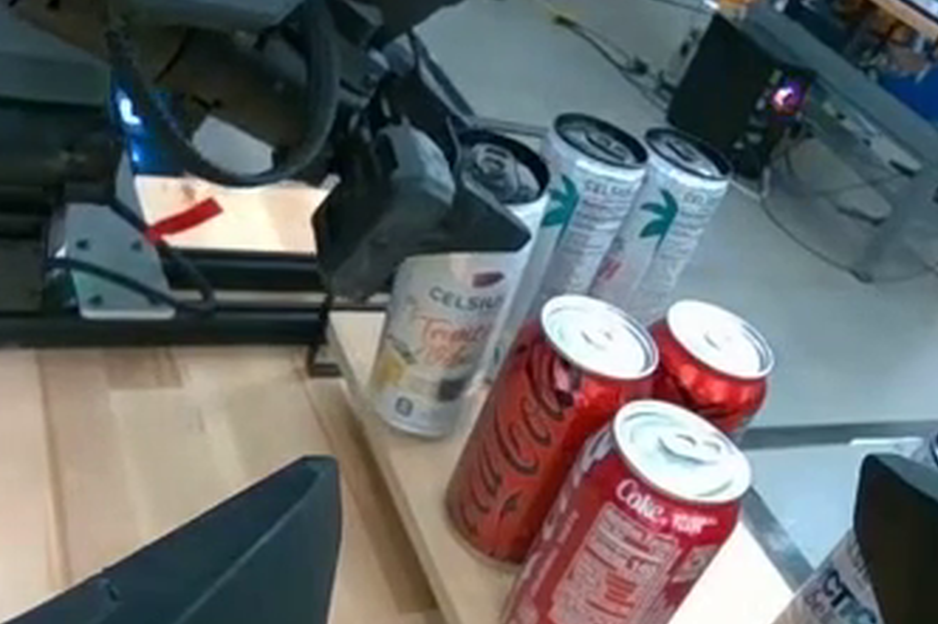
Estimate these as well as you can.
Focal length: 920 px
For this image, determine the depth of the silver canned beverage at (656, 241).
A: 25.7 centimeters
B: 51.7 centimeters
B
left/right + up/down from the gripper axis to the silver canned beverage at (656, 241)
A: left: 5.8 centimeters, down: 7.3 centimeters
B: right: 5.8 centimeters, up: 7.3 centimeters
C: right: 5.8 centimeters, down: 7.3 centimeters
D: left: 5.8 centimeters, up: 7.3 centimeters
C
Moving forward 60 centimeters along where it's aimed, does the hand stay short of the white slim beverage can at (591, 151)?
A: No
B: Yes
A
